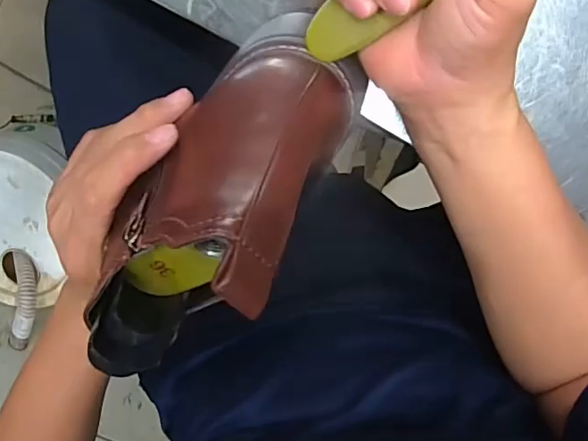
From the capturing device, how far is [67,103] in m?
0.429

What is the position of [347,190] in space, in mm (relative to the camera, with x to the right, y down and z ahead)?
(46, -26, 475)

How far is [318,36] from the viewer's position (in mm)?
245

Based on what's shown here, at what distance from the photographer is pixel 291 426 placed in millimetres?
320

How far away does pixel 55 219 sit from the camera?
0.272 metres

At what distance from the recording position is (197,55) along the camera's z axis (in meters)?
0.407

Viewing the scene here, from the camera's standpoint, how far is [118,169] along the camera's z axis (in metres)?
0.241

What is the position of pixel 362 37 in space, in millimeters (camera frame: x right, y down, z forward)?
(30, -82, 236)

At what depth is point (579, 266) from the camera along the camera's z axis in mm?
273

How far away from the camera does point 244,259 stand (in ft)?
0.594

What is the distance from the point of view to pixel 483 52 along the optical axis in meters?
0.203
